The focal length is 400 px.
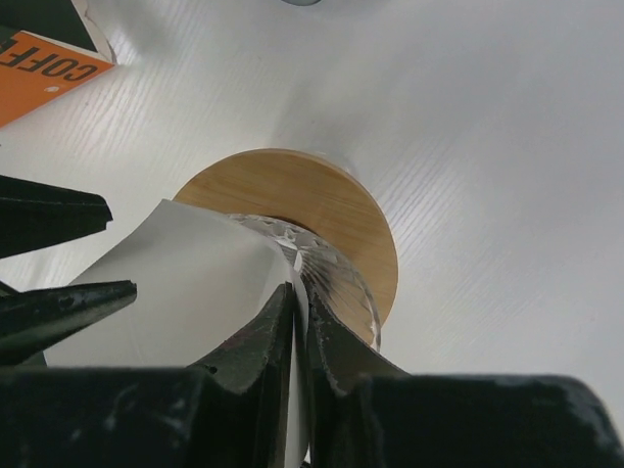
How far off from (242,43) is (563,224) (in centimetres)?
28.5

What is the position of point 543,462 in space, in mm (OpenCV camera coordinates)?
(17, 17, 29)

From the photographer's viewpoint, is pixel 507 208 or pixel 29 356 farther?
pixel 507 208

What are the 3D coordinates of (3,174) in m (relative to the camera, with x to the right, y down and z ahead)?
(-0.271, -0.052, 0.345)

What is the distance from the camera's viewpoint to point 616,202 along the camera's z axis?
1.012 feet

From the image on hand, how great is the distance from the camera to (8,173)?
344mm

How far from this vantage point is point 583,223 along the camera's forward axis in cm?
31.6

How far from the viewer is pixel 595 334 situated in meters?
0.349

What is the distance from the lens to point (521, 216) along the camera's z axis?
31.8 centimetres

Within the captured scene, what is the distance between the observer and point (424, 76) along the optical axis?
0.290 metres

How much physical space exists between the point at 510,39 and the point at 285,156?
0.680 ft

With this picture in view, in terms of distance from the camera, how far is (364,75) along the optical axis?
0.293 m

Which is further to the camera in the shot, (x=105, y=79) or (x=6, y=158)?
(x=6, y=158)

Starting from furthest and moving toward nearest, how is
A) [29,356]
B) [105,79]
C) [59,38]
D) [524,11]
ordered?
[105,79] → [524,11] → [59,38] → [29,356]

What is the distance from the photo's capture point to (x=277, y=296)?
124 mm

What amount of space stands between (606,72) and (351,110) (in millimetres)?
178

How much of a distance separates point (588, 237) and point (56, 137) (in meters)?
0.443

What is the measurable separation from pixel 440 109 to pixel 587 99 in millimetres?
103

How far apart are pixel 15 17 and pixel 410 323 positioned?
1.152ft

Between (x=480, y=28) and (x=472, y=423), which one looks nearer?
(x=472, y=423)

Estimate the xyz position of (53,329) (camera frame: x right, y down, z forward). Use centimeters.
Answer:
(-5.6, 2.1, 8.5)

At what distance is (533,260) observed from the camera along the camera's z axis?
330 millimetres

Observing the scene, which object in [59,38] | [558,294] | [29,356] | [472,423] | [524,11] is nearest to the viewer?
[472,423]
